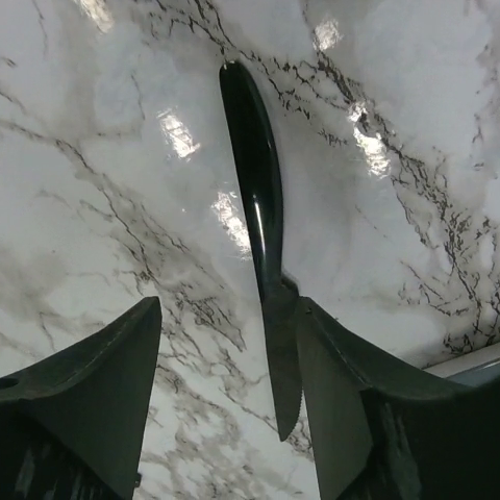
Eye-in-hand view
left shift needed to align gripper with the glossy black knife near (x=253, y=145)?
no
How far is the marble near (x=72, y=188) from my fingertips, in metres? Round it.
Estimated at 0.09 metres.
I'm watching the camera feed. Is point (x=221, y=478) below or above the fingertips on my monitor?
Point (x=221, y=478) appears below the fingertips in the picture.
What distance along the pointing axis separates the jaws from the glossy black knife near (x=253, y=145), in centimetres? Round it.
5 centimetres.
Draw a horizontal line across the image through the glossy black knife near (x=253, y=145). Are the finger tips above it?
No.
